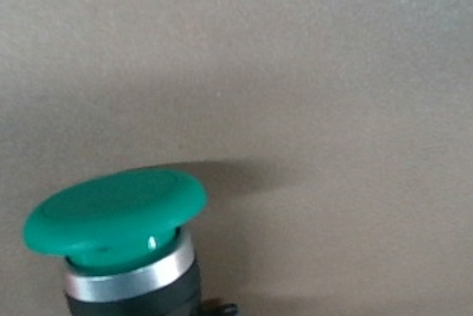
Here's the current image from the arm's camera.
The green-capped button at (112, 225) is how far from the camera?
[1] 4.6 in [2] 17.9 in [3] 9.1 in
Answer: [1]
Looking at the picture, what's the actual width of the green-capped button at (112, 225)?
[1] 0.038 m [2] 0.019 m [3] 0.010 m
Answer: [1]
